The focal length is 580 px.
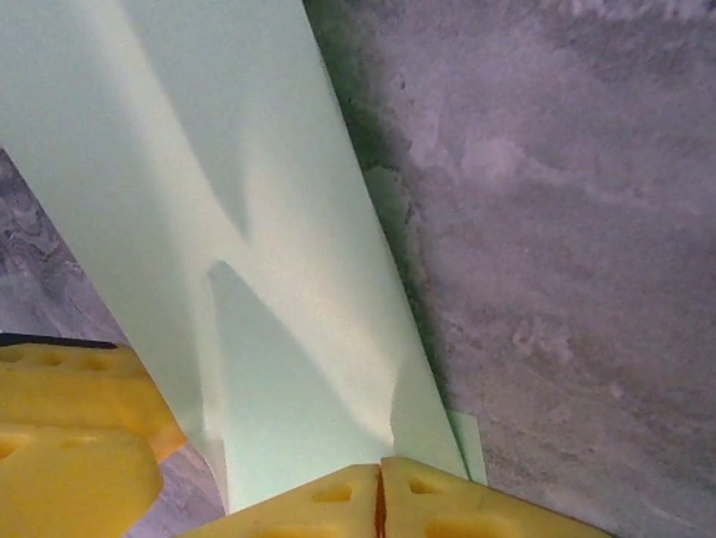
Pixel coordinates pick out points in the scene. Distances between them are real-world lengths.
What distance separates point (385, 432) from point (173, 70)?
0.219 ft

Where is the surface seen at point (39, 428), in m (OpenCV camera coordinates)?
(-0.066, 0.033, 0.120)

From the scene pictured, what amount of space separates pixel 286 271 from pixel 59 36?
2.35 inches

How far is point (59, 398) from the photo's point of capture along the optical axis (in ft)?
0.493

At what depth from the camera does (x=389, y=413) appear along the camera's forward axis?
3.44 inches

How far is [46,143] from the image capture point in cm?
12.2

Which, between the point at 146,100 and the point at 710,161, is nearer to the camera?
the point at 710,161

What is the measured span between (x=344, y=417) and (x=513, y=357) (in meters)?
0.038

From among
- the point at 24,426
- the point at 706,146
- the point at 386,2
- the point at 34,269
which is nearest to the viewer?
the point at 706,146

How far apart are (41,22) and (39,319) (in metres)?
0.201

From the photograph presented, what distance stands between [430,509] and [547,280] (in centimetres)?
3.3

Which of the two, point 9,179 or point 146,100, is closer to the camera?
point 146,100

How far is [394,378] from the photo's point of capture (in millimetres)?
84

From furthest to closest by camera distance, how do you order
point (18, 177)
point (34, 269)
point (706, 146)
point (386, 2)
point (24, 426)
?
point (34, 269), point (18, 177), point (24, 426), point (386, 2), point (706, 146)

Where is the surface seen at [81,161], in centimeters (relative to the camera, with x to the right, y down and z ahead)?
(-5.6, -2.2, 11.8)

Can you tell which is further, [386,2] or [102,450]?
[102,450]

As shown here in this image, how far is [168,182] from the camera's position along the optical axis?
107 mm

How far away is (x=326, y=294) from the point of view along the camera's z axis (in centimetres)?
8.9

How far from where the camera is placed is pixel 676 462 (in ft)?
0.186

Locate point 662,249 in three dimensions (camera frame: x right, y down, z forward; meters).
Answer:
(0.028, -0.002, 0.052)

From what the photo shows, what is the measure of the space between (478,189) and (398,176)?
13mm

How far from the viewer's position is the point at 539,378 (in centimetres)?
6.7

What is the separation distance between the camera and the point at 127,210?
119 mm
